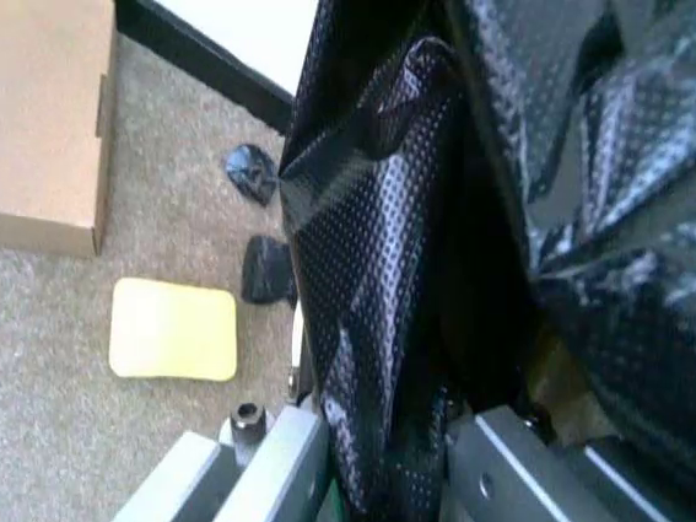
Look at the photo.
Q1. Sanity check: how long is the yellow sponge located at <173, 331> really?
A1. 0.11 metres.

Q2. From this vantage point, how far off is the yellow sponge located at <173, 331>?
A2. 0.37 metres.

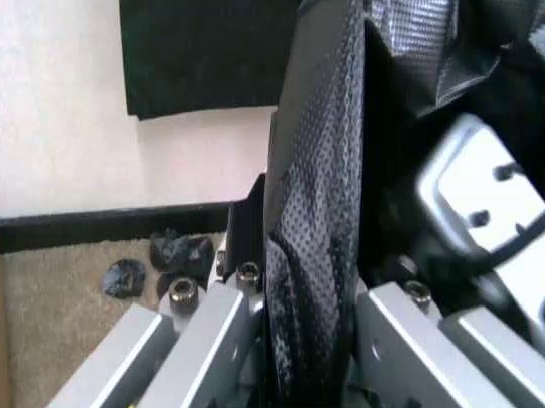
Q3. From this vantage point, how far off is the garbage bag located at <124, 279>?
A3. 0.50 metres.

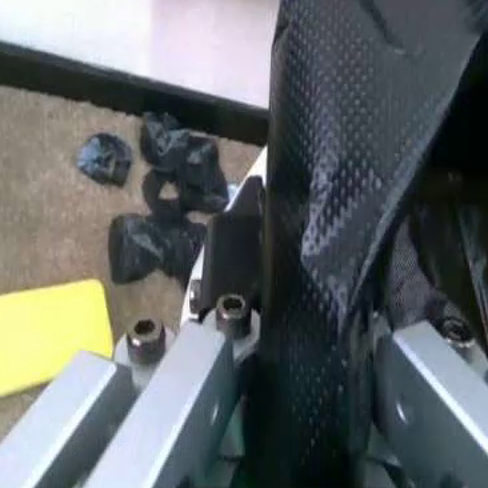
Q4. From this vantage point, how far off is the yellow sponge located at <35, 328>?
A4. 0.40 metres.

